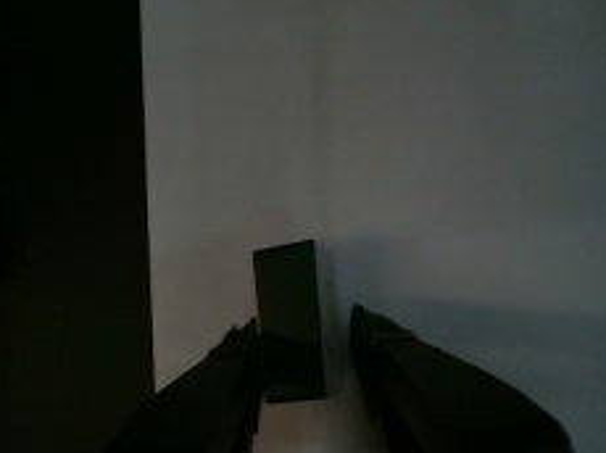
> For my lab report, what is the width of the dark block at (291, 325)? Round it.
My estimate is 2 centimetres.
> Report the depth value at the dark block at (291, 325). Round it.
Approximately 12 centimetres.
